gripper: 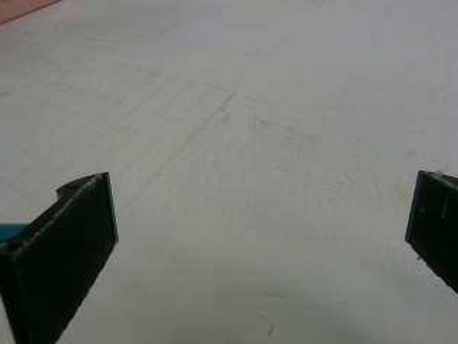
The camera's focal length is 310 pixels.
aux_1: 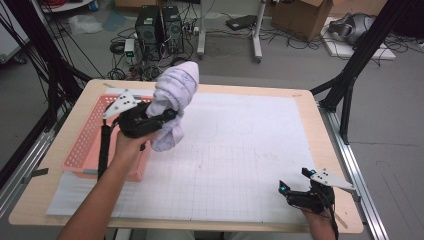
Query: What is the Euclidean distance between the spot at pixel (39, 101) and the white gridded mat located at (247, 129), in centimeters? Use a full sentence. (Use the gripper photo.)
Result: The Euclidean distance from the spot at pixel (39, 101) to the white gridded mat located at (247, 129) measures 17.6 cm.
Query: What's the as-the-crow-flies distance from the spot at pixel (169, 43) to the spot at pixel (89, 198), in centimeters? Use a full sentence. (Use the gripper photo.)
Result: The straight-line distance between the spot at pixel (169, 43) and the spot at pixel (89, 198) is 26.7 cm.
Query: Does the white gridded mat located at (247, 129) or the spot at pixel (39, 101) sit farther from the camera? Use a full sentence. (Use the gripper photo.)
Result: Measured from the camera, the farther of the white gridded mat located at (247, 129) and the spot at pixel (39, 101) is the spot at pixel (39, 101).
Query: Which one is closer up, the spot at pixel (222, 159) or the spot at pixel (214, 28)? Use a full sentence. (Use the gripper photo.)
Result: Of the spot at pixel (222, 159) and the spot at pixel (214, 28), the one in front from the camera's view is the spot at pixel (222, 159).
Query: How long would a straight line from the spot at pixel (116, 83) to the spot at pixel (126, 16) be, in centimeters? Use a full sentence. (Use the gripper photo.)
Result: The vector from the spot at pixel (116, 83) to the spot at pixel (126, 16) has a length of 16.5 cm.
